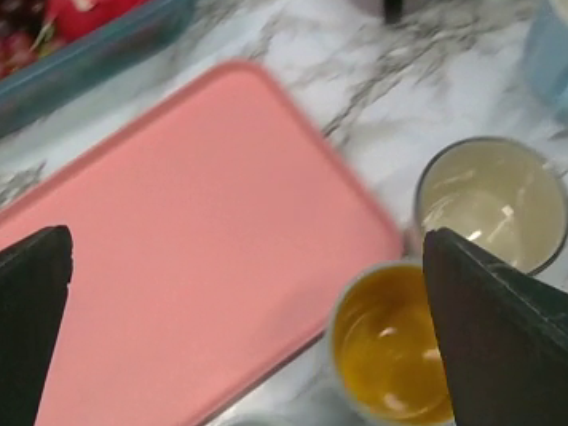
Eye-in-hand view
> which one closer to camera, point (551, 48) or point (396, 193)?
Point (551, 48).
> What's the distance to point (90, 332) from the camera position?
0.457 m.
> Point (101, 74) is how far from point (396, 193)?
0.262 m.
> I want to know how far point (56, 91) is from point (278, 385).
0.291 m.
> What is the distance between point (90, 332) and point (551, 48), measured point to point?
0.375 m.
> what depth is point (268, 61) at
0.512 m.
